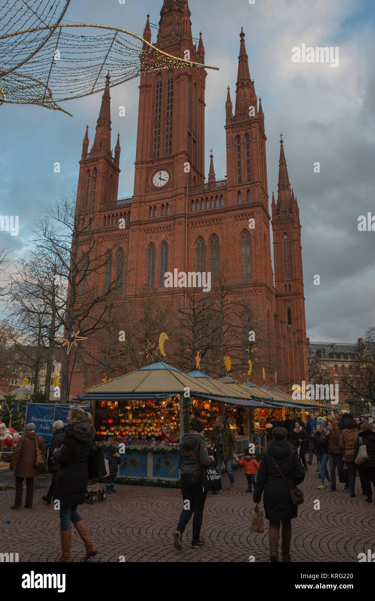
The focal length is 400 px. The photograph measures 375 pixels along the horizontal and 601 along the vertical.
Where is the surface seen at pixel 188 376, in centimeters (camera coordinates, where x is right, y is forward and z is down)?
(4, 1316, 252)

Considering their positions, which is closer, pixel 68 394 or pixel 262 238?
pixel 68 394

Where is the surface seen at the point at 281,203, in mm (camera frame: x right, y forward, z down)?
(16183, 68562, -16781)

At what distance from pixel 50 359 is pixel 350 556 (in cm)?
1711

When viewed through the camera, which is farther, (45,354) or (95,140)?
(95,140)

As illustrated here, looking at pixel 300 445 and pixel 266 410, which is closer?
pixel 300 445

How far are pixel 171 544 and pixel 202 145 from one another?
168 feet

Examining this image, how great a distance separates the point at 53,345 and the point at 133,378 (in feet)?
26.0

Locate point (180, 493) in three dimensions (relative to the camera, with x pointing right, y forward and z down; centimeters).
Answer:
(-17, 972, 473)

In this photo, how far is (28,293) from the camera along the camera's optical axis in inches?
645

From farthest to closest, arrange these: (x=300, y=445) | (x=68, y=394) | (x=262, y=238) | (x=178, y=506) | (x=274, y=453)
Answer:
(x=262, y=238), (x=68, y=394), (x=300, y=445), (x=178, y=506), (x=274, y=453)

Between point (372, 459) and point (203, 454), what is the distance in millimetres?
4870

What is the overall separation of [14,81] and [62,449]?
4.27m

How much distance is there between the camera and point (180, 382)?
11.3 meters

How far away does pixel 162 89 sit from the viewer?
48156 millimetres

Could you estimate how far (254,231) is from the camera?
3931 cm

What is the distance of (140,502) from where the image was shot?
857cm

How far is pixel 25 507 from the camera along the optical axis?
311 inches

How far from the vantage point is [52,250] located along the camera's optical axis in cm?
1709

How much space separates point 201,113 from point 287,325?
100 ft

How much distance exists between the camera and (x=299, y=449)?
1224cm

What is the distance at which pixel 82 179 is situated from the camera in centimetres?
5003

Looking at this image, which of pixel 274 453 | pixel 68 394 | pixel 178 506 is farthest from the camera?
pixel 68 394
